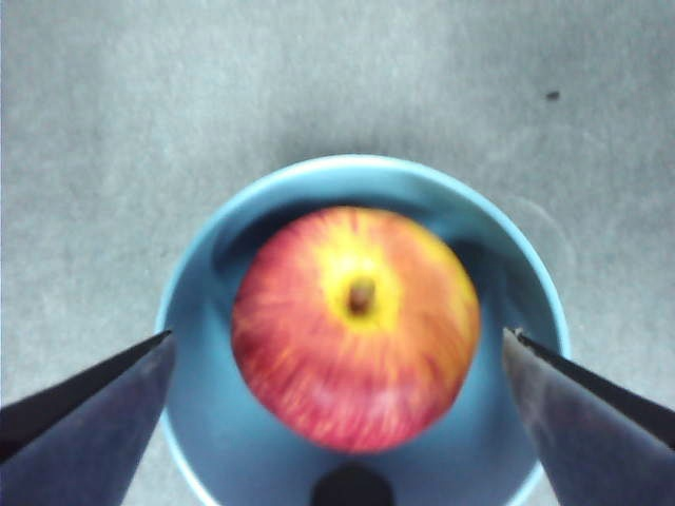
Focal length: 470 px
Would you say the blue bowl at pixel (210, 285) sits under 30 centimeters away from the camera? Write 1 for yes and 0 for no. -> 1
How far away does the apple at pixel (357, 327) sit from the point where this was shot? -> ~13.1 centimeters
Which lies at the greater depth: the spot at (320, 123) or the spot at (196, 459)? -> The spot at (320, 123)
